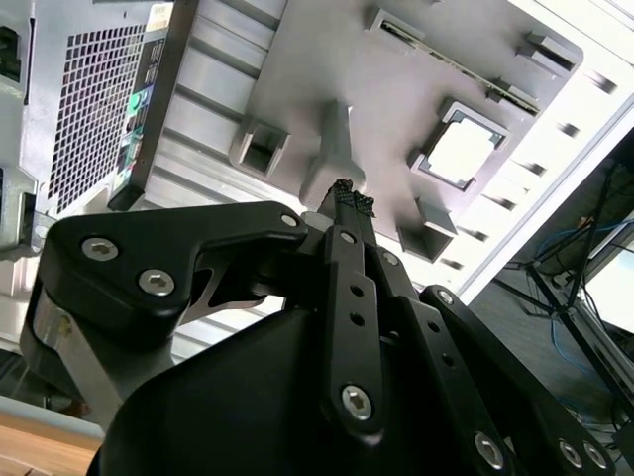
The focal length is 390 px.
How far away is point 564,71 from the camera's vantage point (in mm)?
277

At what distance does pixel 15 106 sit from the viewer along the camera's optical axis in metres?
0.165

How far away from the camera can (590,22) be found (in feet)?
0.937

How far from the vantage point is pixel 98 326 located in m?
0.071

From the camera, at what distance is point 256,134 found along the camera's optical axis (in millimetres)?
323

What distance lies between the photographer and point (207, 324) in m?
0.463

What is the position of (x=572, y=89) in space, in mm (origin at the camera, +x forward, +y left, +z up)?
(311, -205, 117)

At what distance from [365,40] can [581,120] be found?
0.193 m

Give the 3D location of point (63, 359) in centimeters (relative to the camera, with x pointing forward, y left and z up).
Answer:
(7.7, 5.0, -2.5)

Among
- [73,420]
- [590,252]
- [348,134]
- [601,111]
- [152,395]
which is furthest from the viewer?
[590,252]

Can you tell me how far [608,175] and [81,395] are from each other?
1.484 metres

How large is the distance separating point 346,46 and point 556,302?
1.078 meters

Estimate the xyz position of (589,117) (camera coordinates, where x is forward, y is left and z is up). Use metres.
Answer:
(0.322, -0.228, 0.098)

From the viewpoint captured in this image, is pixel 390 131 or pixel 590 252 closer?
pixel 390 131

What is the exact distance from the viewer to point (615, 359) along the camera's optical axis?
3.626 ft

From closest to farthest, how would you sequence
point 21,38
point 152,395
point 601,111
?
point 152,395, point 21,38, point 601,111

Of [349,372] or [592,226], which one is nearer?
[349,372]

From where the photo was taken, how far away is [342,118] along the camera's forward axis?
28.6cm

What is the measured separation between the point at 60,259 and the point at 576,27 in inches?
14.16

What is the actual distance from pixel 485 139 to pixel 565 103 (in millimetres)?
73

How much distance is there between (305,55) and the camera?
30.2 cm

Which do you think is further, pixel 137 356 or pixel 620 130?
pixel 620 130

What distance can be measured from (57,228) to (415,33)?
0.877 ft
